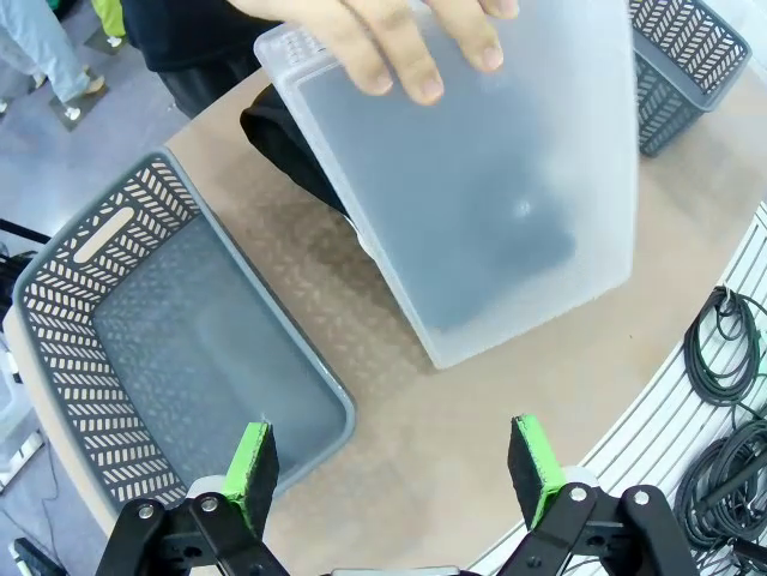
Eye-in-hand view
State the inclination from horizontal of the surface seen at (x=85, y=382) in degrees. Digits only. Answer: 88
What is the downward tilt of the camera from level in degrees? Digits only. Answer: 76
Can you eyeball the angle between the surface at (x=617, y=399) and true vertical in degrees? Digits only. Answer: 90
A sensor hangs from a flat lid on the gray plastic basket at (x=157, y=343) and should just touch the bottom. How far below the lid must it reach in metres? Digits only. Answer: 0.123
